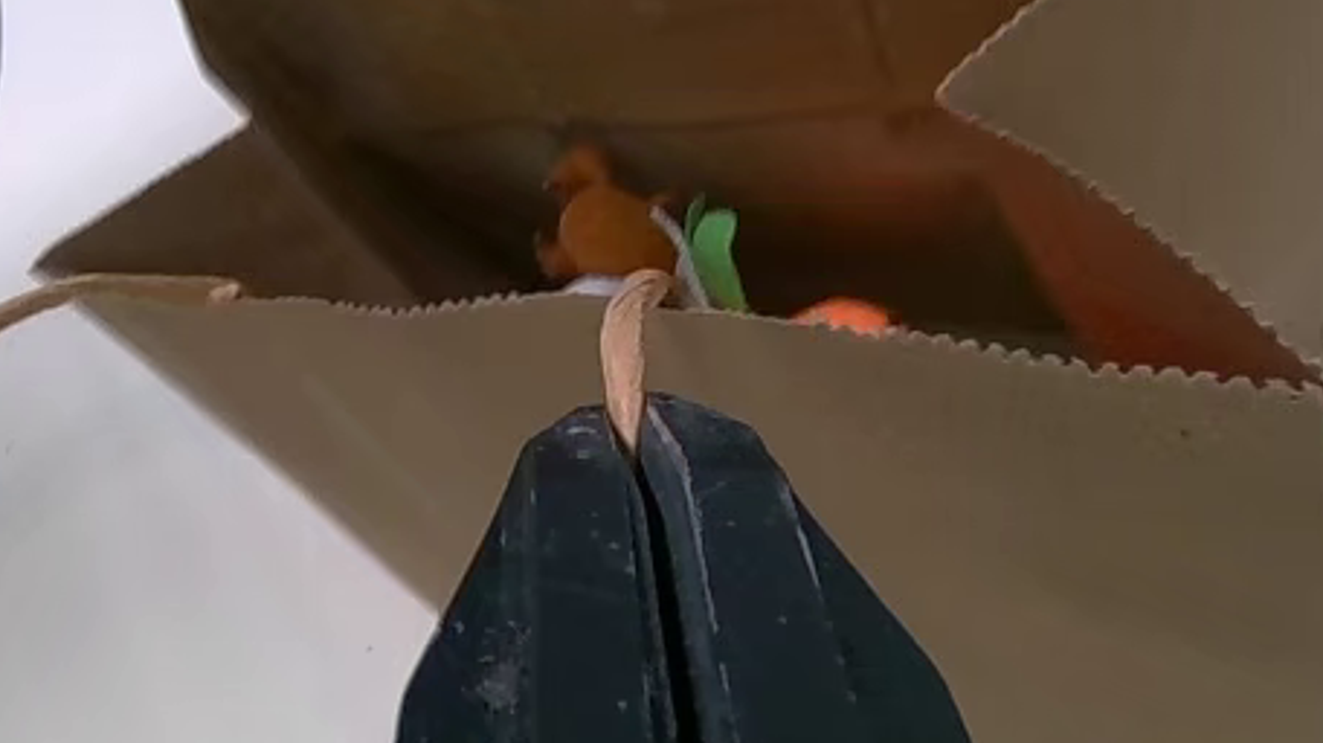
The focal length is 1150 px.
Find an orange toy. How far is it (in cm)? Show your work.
Location: (604, 230)
Edges: (595, 150), (609, 274)
Size in pixels = √((609 − 595)² + (274 − 150)²) = 125 px
Actual size ≈ 3.2 cm
Depth = focal length × actual size / size in pixels = 1150 × 3.2 / 125 = 29.4 cm
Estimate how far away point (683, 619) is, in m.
0.069
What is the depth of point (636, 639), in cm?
6.4
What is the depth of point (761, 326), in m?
0.127
